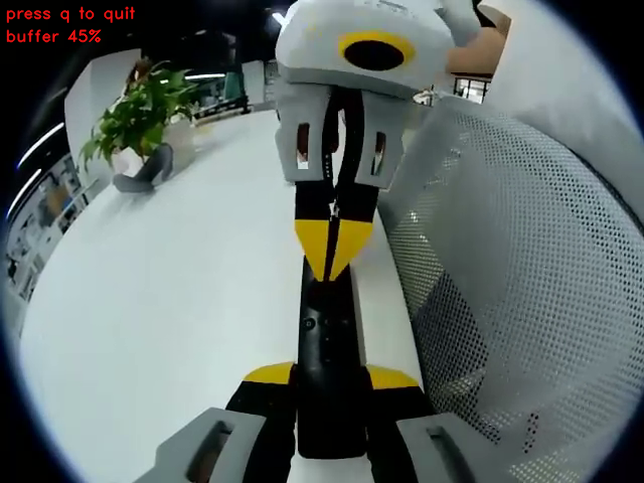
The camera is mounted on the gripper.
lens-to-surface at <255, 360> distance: 12.6 cm
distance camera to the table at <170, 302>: 15.3 cm
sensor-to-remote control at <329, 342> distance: 11.2 cm
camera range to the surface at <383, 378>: 8.7 cm
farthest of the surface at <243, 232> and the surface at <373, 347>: the surface at <243, 232>
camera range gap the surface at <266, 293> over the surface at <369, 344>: 2.8 cm
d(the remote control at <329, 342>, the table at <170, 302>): 15.6 cm
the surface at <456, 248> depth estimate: 16.4 cm
